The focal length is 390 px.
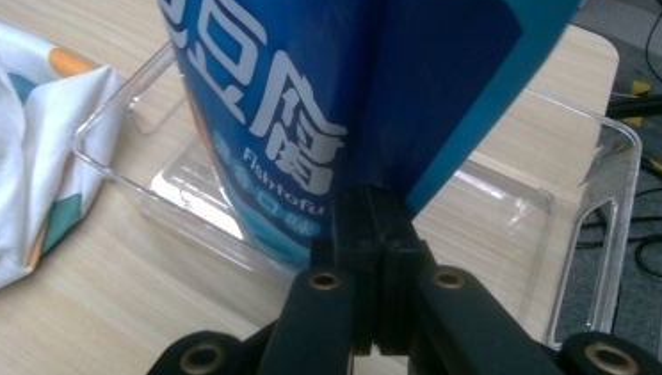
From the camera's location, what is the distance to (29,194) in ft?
0.748

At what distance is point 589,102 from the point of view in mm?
318

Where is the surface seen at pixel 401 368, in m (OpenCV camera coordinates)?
(0.040, 0.103, 0.219)

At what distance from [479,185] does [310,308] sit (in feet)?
0.789

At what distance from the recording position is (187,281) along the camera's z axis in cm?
23.4

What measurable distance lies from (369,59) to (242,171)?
3.61 inches

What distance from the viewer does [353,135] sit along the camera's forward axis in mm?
99

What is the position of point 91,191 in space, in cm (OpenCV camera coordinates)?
(-15.5, 0.2, 24.7)

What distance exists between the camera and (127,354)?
21.4cm

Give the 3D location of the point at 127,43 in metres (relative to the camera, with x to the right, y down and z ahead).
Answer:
(-0.170, -0.120, 0.320)

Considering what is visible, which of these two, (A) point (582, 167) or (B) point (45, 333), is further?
(A) point (582, 167)

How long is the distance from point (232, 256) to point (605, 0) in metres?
1.648

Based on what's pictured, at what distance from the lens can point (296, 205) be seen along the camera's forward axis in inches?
6.05

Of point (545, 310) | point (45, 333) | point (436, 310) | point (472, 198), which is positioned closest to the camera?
point (436, 310)

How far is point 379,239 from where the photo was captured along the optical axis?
8.2cm

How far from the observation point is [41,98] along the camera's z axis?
0.251 meters

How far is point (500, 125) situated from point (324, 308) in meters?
0.282

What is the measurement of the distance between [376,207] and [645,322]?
3.444 feet

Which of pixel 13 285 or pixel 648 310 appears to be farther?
pixel 648 310

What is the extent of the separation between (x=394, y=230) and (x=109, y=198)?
0.236 metres

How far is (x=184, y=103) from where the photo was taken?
0.295 m

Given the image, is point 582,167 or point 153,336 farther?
point 582,167

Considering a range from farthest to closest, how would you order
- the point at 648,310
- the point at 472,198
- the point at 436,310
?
1. the point at 648,310
2. the point at 472,198
3. the point at 436,310
